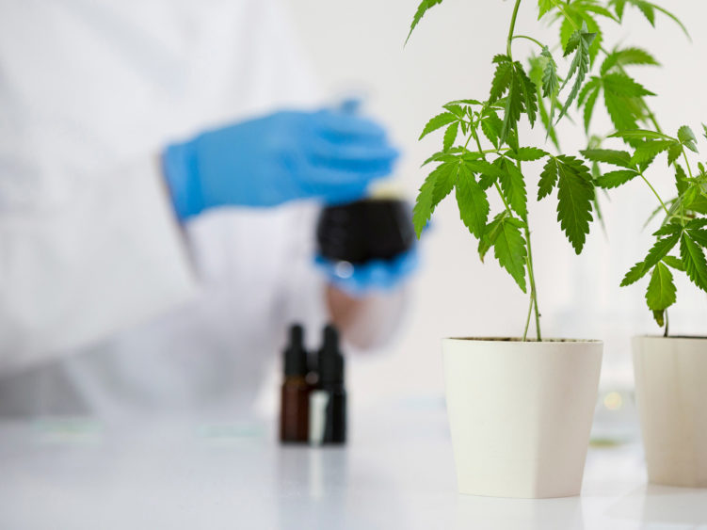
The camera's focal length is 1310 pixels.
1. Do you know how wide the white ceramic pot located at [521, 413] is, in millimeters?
About 76 millimeters across.
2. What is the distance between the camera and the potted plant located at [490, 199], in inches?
That's 26 inches.
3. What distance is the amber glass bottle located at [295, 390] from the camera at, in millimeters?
Around 919 millimeters.
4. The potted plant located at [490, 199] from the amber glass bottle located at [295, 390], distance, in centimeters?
Just about 31 centimeters.
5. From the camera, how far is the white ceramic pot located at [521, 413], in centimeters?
Estimated at 64 centimeters.
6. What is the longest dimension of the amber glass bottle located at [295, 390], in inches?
3 inches, roughly.
